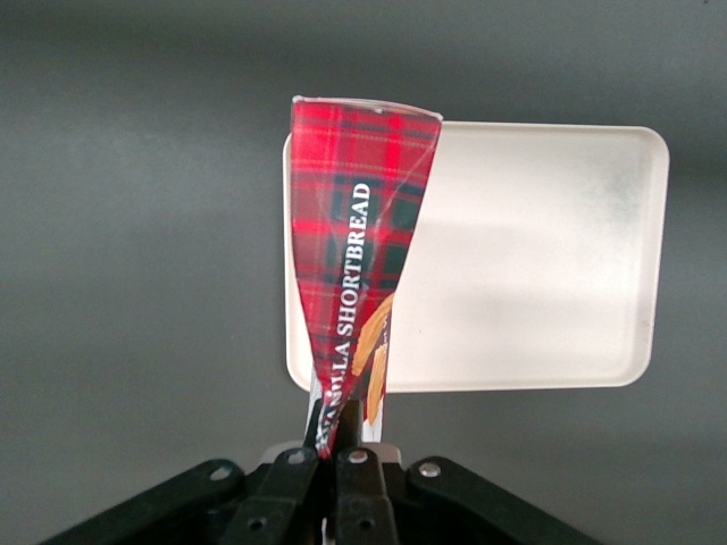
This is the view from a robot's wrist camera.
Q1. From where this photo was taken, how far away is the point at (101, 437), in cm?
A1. 44.4

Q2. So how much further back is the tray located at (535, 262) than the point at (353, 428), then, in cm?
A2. 30.9

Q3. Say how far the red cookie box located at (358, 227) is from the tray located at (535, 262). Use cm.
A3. 36.7

